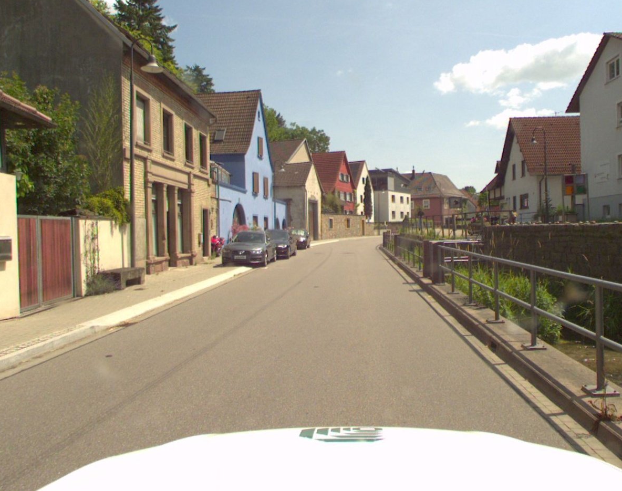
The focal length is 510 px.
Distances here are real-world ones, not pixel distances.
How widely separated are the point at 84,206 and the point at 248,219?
68.8ft

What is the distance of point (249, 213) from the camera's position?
3509 cm

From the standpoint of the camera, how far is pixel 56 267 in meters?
11.8

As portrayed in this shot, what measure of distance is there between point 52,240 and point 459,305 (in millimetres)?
8878

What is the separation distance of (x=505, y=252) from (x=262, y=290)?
20.8 ft

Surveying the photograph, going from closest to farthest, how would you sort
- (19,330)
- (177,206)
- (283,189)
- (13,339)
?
(13,339) → (19,330) → (177,206) → (283,189)

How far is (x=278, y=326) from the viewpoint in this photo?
8.66 metres

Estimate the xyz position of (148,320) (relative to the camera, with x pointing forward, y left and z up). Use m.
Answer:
(9.28, 2.89, -1.32)

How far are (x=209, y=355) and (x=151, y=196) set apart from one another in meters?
12.1

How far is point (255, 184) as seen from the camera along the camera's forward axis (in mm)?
36564

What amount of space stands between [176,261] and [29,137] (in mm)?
8298

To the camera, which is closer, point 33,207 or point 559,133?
point 33,207

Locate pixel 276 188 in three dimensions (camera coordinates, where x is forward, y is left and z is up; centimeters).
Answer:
(5072, 335, 563)

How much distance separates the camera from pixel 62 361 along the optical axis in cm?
646

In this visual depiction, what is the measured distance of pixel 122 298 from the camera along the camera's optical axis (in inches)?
469

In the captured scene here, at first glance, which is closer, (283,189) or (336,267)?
(336,267)

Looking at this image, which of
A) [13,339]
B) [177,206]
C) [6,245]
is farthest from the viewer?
[177,206]

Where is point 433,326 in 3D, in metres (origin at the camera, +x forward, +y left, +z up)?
(8.49, -2.05, -1.33)

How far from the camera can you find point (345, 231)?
63.3 m

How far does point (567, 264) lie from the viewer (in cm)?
1091

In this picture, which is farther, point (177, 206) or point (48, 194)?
point (177, 206)

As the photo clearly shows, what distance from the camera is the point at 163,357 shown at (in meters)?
6.63

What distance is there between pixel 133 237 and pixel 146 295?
3.72m
